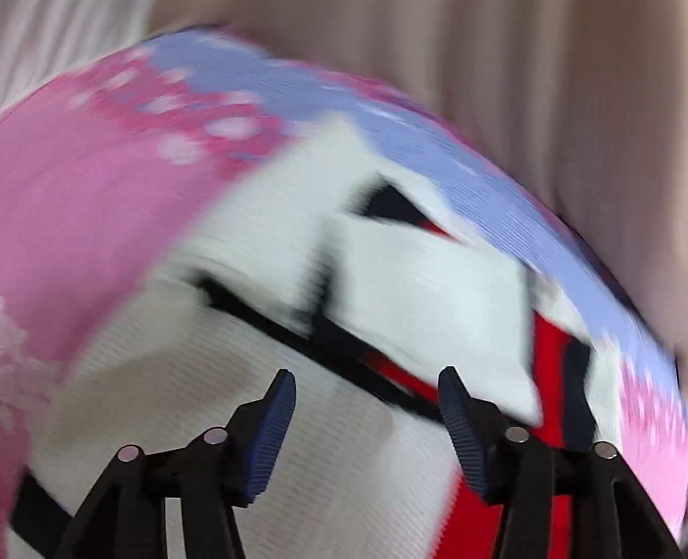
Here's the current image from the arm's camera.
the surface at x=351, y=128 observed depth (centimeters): 33.4
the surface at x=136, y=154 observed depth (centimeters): 20.7
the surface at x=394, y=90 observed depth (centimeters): 47.3
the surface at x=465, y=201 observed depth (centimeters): 35.6
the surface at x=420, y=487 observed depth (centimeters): 16.4
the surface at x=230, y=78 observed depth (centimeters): 31.1
